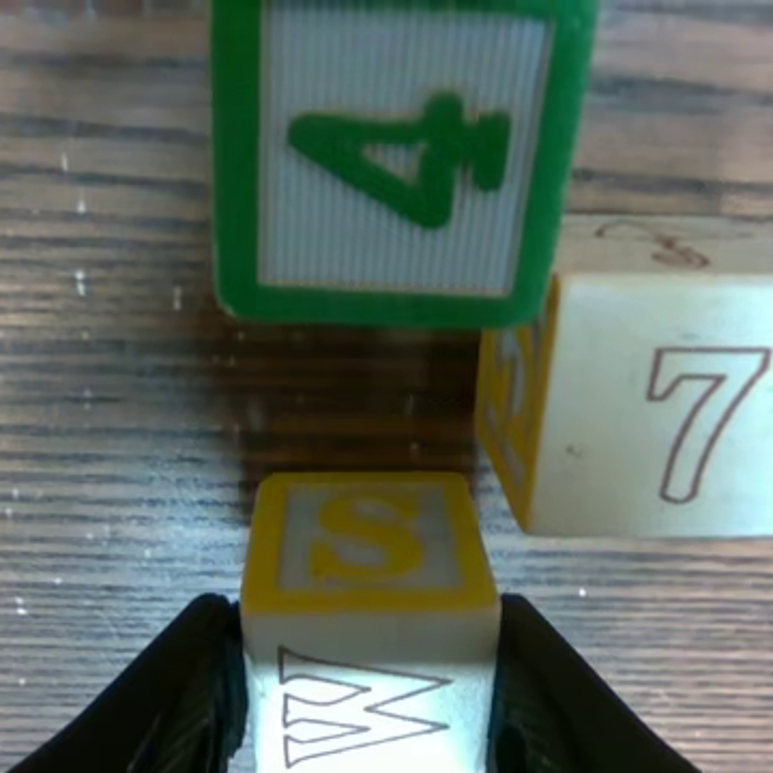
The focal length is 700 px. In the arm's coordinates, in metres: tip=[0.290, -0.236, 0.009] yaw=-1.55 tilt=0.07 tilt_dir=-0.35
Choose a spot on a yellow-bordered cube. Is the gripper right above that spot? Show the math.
Yellow-bordered cube: pixel (368, 563)
Going straight down, the gripper lands at: (337, 634)
Offset right in the picture ≈ 0.003 m
Offset up in the picture ≈ 0.015 m
Picture right, in the arm's axes = (cos(yaw), sin(yaw)) = (cos(-1.55), sin(-1.55)) = (0.021, -1.000)
Picture up, in the arm's axes = (-sin(yaw), cos(yaw)) = (1.000, 0.021)
Move = offset right × picture right + offset up × picture up = 0.003 × (0.021, -1.000) + 0.015 × (1.000, 0.021) = (0.015, -0.003) m
New position = tip + move = (0.290, -0.236) + (0.015, -0.003) = (0.305, -0.239) m
Distance to move = √(0.015² + (-0.003)²) = 0.015 m
Lined up (within 0.02 m)? 0.015 < 0.02, so yes
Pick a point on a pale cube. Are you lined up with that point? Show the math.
Pale cube: pixel (696, 409)
Going straight down, the gripper lands at: (337, 634)
Offset right in the picture ≈ 0.034 m
Offset up in the picture ≈ 0.040 m
Picture right, in the arm's axes = (cos(yaw), sin(yaw)) = (cos(-1.55), sin(-1.55)) = (0.021, -1.000)
Picture up, in the arm's axes = (-sin(yaw), cos(yaw)) = (1.000, 0.021)
Move = offset right × picture right + offset up × picture up = 0.034 × (0.021, -1.000) + 0.040 × (1.000, 0.021) = (0.041, -0.033) m
New position = tip + move = (0.290, -0.236) + (0.041, -0.033) = (0.331, -0.269) m
Distance to move = √(0.041² + (-0.033)²) = 0.053 m
Lined up (within 0.02 m)? 0.053 ≥ 0.02, so no
